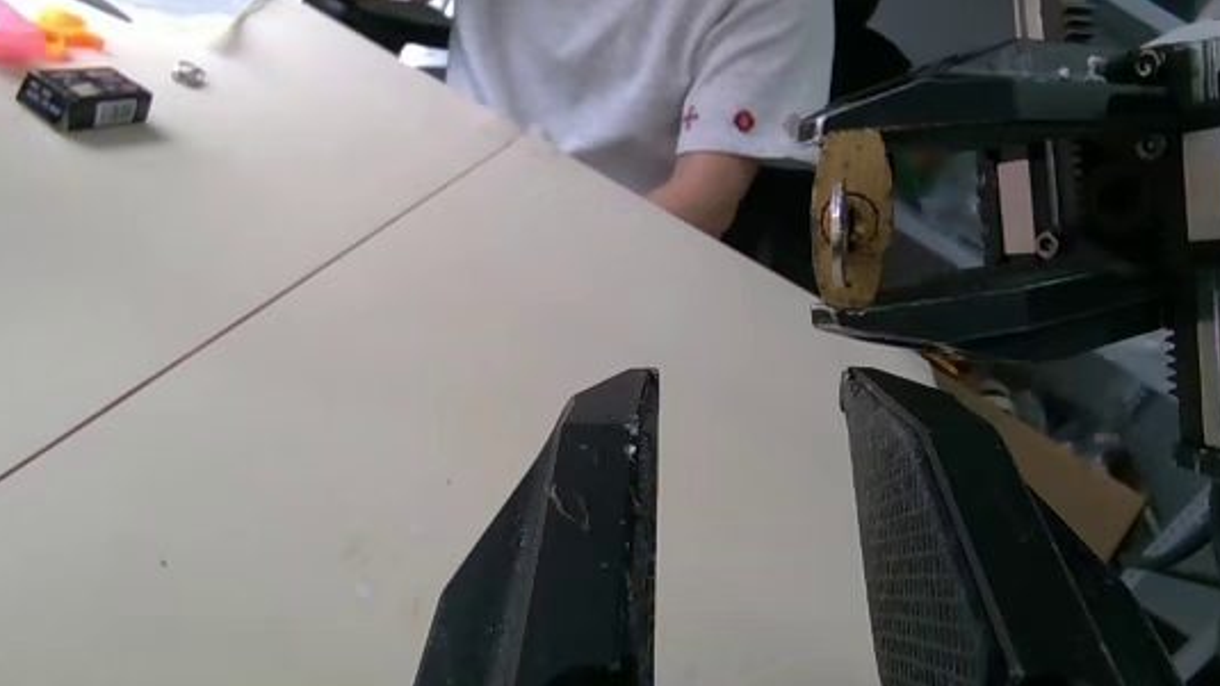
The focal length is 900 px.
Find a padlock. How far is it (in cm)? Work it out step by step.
Position in the image: (847, 217)
Edges: (812, 219), (890, 219)
Size in pixels = 890 - 812 = 78 px
Actual size ≈ 1.1 cm
Depth = focal length × actual size / size in pixels = 900 × 1.1 / 78 = 12.7 cm
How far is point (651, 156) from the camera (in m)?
0.90
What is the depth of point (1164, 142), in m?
0.15
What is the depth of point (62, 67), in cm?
44.6
